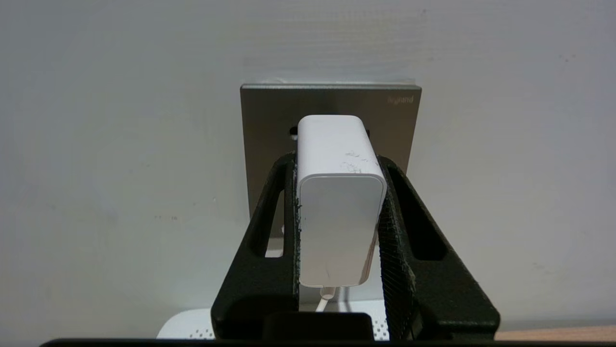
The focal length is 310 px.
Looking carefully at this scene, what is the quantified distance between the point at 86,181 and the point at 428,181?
0.198 metres

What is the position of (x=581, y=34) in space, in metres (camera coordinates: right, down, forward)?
(0.137, -0.072, 0.155)

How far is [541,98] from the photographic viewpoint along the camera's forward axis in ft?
0.552

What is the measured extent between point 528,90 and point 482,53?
36mm

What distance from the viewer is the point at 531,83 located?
0.164m

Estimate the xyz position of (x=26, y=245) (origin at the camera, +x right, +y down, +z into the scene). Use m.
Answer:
(-0.176, 0.042, 0.191)

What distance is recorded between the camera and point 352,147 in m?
0.119

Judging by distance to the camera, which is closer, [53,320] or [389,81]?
[389,81]

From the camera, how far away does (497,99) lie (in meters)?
0.167

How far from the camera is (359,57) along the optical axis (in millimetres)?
153

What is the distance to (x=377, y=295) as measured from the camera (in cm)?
23.1

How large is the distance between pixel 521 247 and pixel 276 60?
208mm

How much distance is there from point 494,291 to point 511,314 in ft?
0.116

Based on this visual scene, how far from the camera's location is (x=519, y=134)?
0.178 meters

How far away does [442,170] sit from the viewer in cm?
18.5

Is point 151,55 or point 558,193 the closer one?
point 151,55

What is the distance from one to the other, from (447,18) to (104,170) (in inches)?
7.69

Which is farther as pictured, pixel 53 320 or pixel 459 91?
pixel 53 320

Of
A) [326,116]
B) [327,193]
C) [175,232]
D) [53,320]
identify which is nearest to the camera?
[327,193]

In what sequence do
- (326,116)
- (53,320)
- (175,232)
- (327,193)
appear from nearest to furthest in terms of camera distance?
(327,193)
(326,116)
(175,232)
(53,320)

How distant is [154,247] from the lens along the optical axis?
19.7 cm

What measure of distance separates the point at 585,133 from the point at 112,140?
26.7 cm

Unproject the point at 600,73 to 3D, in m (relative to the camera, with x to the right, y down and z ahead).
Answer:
(0.155, -0.056, 0.165)
